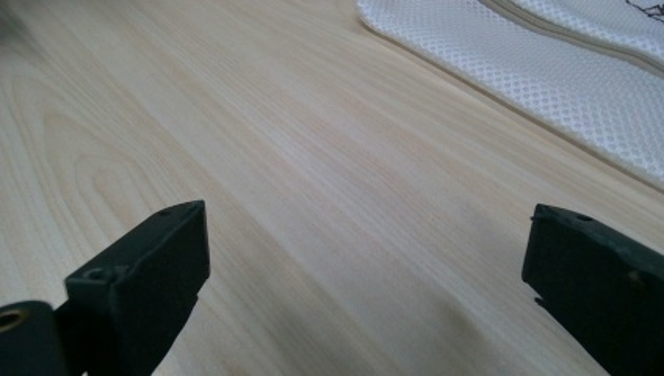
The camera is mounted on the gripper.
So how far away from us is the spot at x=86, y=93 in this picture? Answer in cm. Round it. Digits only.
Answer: 18
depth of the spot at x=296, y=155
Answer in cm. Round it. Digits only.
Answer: 15
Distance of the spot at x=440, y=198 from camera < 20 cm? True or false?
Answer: True.
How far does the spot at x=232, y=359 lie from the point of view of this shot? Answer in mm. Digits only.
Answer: 110
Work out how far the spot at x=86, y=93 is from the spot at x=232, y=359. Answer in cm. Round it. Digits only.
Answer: 16
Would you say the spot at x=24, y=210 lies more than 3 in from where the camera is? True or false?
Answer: True.
